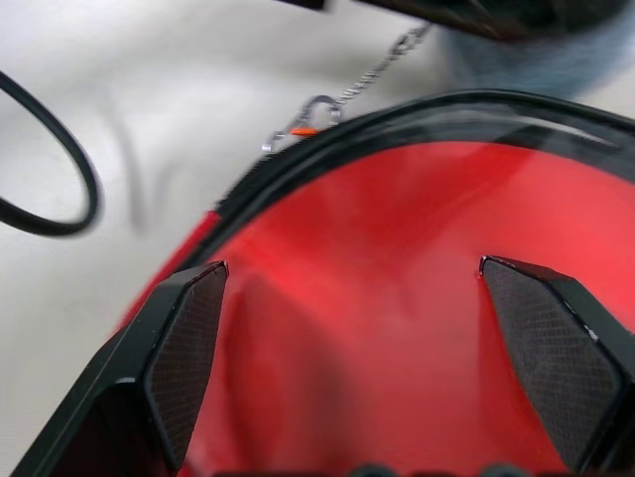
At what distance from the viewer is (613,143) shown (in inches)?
4.66

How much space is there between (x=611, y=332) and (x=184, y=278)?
0.258 ft

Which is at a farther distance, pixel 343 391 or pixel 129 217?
pixel 129 217

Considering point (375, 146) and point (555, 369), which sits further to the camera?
point (375, 146)

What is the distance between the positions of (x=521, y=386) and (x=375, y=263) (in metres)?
0.046

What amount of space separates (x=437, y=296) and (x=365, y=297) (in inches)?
0.75

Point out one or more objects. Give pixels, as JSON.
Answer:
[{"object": "small chain", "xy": [373, 76]}]

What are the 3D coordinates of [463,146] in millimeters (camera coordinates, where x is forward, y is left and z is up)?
(126, -49, 29)

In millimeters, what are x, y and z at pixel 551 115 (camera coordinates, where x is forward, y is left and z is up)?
(124, -76, 39)

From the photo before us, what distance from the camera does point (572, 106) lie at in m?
0.123

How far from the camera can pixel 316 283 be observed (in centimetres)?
11.0

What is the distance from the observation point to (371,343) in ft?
0.330

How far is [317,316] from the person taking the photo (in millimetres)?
106

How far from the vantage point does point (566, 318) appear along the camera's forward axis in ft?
0.229

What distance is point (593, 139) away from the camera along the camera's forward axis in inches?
4.70

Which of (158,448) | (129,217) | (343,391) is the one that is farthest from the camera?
(129,217)

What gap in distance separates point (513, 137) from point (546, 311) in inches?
2.77

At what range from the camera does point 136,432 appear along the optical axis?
61mm
